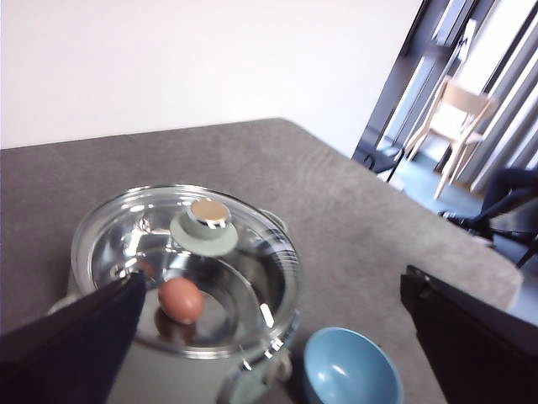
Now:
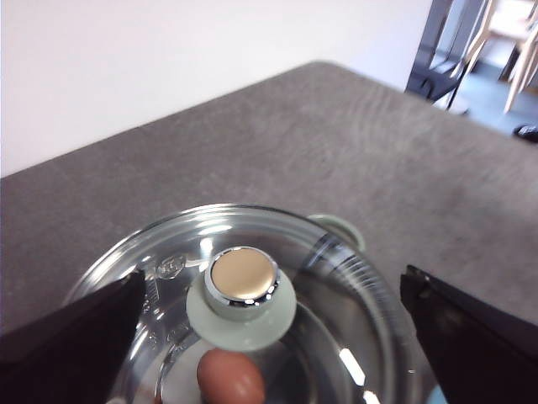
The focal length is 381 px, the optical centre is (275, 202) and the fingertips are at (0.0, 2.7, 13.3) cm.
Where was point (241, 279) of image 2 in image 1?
[208, 213]
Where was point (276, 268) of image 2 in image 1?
[229, 214]
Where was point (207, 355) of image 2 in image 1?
[168, 280]
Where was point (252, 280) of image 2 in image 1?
[214, 216]
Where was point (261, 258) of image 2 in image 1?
[222, 208]
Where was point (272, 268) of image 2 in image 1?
[227, 214]
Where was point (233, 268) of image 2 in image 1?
[205, 208]
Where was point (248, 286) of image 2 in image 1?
[211, 217]
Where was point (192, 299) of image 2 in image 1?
[174, 225]
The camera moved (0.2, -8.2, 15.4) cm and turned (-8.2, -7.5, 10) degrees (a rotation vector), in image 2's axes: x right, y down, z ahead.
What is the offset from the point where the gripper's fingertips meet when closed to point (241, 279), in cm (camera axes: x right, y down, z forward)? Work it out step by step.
In image 1: (208, 213)
Lens distortion: small
Without the rotation = (208, 213) rotated by (8.2, 7.5, -10) degrees = (256, 166)
Disparity in y = 166 - 279 = -113 px
Pixels from centre = 166 - 202 = -36 px
Depth = (focal length * move down - pixels from centre * move ahead) / disparity = (381 * (-8.2) - (-36) * 15.4) / (-113) = (-3124.2 - (-554.4)) / (-113) = -2569.8 / (-113) = 22.7 cm
Right of the camera = (x - centre x) * depth / focal length = (241 - 275) * 22.7 / 381 = -2.0 cm
Down from the camera = (y - centre y) * depth / focal length = (279 - 202) * 22.7 / 381 = 4.6 cm
Offset = (right, down, depth) - fingertips = (-2.0, 4.6, 22.7) - (0.0, 2.7, 13.3) = (-2.0, 1.9, 9.4) cm
Is that point where the fingertips would close? no
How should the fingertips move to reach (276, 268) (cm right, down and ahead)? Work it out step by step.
In image 1: (229, 214)
Lens distortion: small
Without the rotation = (229, 214) rotated by (8.2, 7.5, -10) degrees = (277, 163)
Disparity in y = 163 - 268 = -105 px
Pixels from centre = 163 - 202 = -39 px
Depth = (focal length * move down - pixels from centre * move ahead) / disparity = (381 * (-8.2) - (-39) * 15.4) / (-105) = (-3124.2 - (-600.6)) / (-105) = -2523.6 / (-105) = 24.0 cm
Right of the camera = (x - centre x) * depth / focal length = (276 - 275) * 24.0 / 381 = 0.1 cm
Down from the camera = (y - centre y) * depth / focal length = (268 - 202) * 24.0 / 381 = 4.2 cm
Offset = (right, down, depth) - fingertips = (0.1, 4.2, 24.0) - (0.0, 2.7, 13.3) = (0.1, 1.5, 10.7) cm
Is that point where the fingertips would close? no
